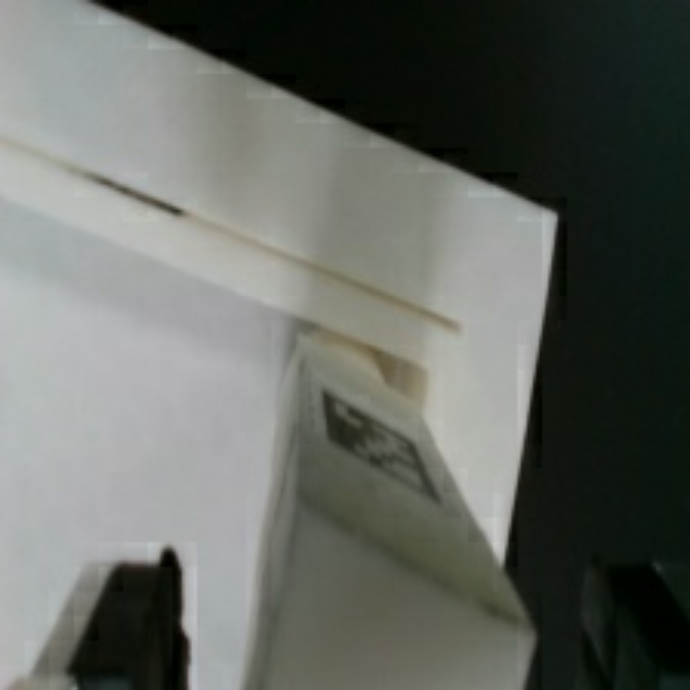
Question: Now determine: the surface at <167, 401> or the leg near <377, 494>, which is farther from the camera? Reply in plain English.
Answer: The surface at <167, 401> sits farther back.

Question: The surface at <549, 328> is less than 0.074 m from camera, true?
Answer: No.

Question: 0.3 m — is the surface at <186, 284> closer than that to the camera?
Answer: Yes.

